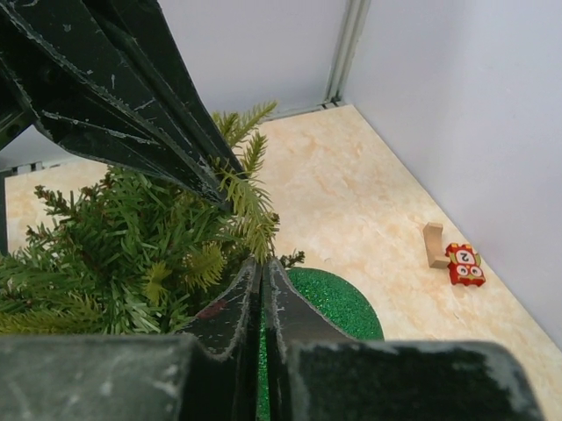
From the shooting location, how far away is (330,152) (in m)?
0.765

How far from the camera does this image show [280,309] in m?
0.092

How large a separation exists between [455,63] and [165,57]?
1.972 ft

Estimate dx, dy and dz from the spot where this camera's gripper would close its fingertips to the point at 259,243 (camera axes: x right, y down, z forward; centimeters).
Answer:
(-0.3, -0.7, 2.0)

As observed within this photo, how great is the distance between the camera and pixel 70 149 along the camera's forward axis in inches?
6.04

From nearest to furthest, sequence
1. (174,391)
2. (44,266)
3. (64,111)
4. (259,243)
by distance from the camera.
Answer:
(174,391) < (64,111) < (259,243) < (44,266)

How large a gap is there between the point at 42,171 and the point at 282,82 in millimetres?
503

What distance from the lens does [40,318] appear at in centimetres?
22.2

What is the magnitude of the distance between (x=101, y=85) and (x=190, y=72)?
0.658m

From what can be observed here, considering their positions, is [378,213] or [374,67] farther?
[374,67]

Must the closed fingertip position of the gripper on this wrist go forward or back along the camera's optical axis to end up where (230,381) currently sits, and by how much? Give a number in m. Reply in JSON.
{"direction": "back", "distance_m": 0.102}

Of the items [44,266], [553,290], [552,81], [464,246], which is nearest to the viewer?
[44,266]

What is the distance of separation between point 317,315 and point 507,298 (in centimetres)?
63.3

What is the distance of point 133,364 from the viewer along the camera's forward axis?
0.033m

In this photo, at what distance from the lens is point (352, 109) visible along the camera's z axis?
0.860m

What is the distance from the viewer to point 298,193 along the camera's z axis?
68.7cm

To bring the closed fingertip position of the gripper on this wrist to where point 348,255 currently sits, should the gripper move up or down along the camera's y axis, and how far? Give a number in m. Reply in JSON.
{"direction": "down", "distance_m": 0.052}

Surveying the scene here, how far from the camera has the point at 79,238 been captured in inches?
8.30

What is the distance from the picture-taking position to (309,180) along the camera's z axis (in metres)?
0.710

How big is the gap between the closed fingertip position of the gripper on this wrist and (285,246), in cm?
46.8

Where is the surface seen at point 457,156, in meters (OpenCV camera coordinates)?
(0.298, -0.092, 0.649)

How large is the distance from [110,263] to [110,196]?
4.0cm

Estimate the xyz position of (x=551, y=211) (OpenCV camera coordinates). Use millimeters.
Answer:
(374, 2, 529)

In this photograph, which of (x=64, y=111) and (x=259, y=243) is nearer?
(x=64, y=111)

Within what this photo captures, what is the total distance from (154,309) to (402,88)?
0.661m

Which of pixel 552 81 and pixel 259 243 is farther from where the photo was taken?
pixel 552 81

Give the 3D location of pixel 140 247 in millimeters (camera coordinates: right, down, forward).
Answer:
(-74, 20, 199)
